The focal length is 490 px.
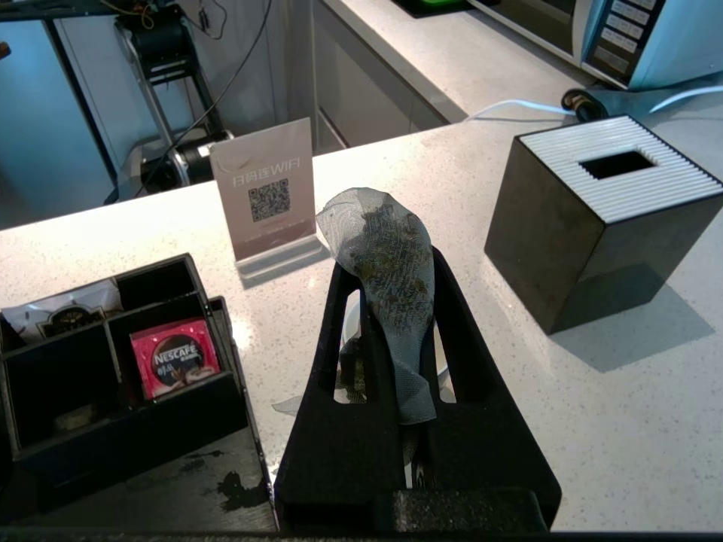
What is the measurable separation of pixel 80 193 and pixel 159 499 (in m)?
1.813

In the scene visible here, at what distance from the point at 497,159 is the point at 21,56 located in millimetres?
1564

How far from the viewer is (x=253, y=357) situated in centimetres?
47.7

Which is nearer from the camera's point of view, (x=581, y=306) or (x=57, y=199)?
(x=581, y=306)

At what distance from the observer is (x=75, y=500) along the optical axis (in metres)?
0.381

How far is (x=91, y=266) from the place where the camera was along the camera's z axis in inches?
21.66

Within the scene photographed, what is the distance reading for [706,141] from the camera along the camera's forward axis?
72.7cm

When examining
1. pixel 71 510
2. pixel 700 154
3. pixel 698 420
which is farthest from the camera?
pixel 700 154

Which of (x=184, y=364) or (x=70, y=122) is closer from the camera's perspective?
(x=184, y=364)

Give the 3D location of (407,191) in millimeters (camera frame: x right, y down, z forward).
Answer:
(60, -103, 647)

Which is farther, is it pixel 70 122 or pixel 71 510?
pixel 70 122

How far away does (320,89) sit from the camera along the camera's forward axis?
1.500 meters

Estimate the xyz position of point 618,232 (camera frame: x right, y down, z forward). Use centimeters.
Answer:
(20.5, -3.1, 39.8)

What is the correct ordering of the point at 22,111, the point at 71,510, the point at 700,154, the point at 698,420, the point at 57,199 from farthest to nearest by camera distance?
1. the point at 57,199
2. the point at 22,111
3. the point at 700,154
4. the point at 698,420
5. the point at 71,510

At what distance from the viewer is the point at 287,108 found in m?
1.912

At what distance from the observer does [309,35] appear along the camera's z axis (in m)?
1.430

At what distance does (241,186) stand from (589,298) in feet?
1.157

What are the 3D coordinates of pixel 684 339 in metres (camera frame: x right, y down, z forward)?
(0.323, 0.068, 0.498)

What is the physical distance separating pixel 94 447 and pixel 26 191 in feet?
5.888

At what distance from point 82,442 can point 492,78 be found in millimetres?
801

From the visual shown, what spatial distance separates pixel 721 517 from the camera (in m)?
0.388

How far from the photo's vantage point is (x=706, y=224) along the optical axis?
43.9 centimetres

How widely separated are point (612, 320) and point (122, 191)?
1.571 metres
